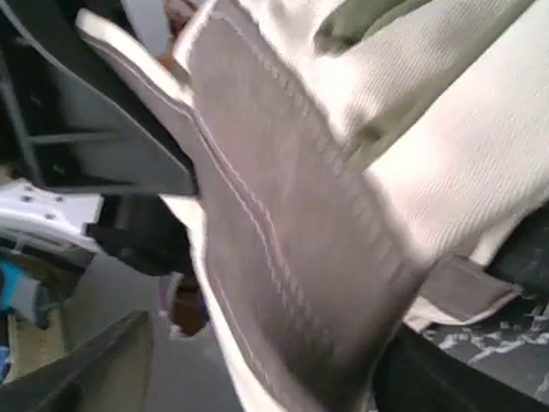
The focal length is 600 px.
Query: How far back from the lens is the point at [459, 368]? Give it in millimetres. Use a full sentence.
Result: Measured from the camera, the point at [459, 368] is 101 mm away.
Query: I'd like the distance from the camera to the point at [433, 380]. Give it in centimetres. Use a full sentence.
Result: The distance from the camera to the point at [433, 380] is 9.4 cm.
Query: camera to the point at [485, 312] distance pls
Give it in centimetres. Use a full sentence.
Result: The distance between the lens and the point at [485, 312] is 35.6 cm.
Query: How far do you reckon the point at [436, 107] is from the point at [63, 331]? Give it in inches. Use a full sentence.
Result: The vector from the point at [436, 107] to the point at [63, 331] has a length of 32.8 in.
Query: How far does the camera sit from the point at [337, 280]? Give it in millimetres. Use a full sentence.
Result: Along the camera's viewing axis, the point at [337, 280] is 125 mm out.
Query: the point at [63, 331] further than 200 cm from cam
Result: No.
